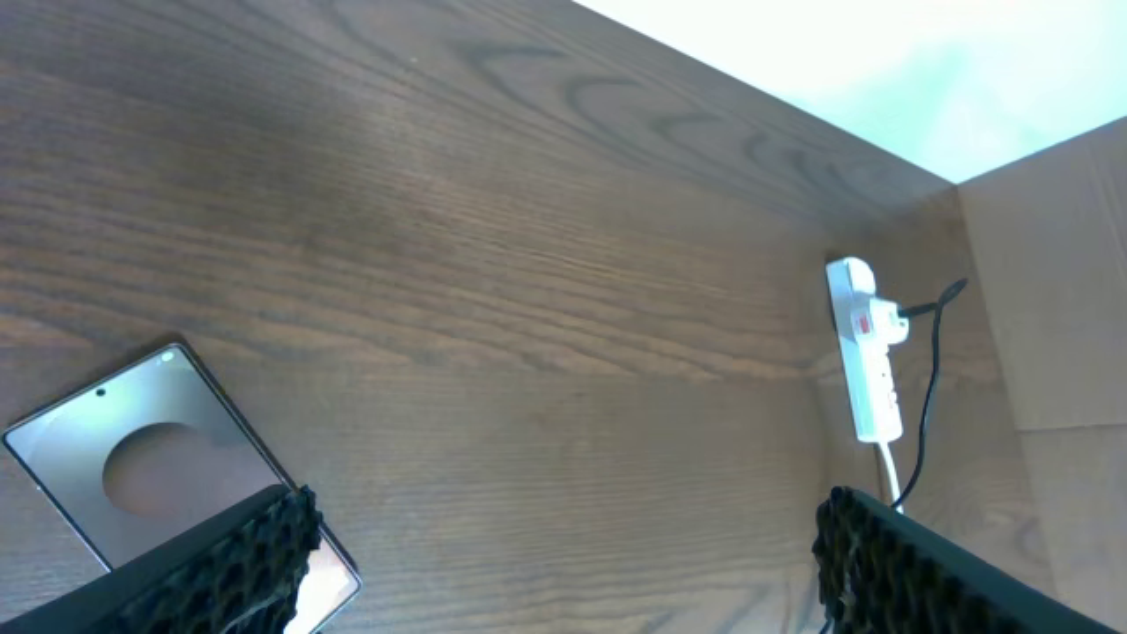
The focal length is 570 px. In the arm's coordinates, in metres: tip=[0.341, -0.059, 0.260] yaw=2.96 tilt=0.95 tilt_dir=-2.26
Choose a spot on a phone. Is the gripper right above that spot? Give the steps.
Phone: pixel (143, 455)
Where the gripper would land: (286, 513)
Offset right in the image ≈ -0.069 m
Offset up in the image ≈ 0.026 m
Image right, in the arm's axes = (cos(yaw), sin(yaw)) = (cos(2.96), sin(2.96)) = (-0.984, 0.181)
Image up, in the arm's axes = (-sin(yaw), cos(yaw)) = (-0.181, -0.984)
Move = offset right × image right + offset up × image up = -0.069 × (-0.984, 0.181) + 0.026 × (-0.181, -0.984) = (0.063, -0.038) m
New position = tip + move = (0.341, -0.059) + (0.063, -0.038) = (0.404, -0.097) m
Distance to move = √(0.063² + (-0.038)²) = 0.074 m
Lined up (within 0.02 m)? 0.074 ≥ 0.02, so no
